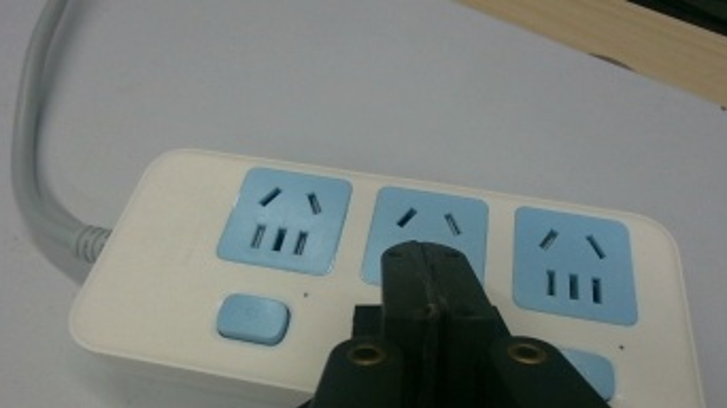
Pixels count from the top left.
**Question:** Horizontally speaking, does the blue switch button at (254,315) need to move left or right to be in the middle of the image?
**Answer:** right

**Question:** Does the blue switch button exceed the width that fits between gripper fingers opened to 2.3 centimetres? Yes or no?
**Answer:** no

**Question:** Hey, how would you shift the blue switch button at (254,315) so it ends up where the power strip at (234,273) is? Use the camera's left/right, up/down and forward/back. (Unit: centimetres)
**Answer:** 0.7 left, 1.1 up and 0.8 forward

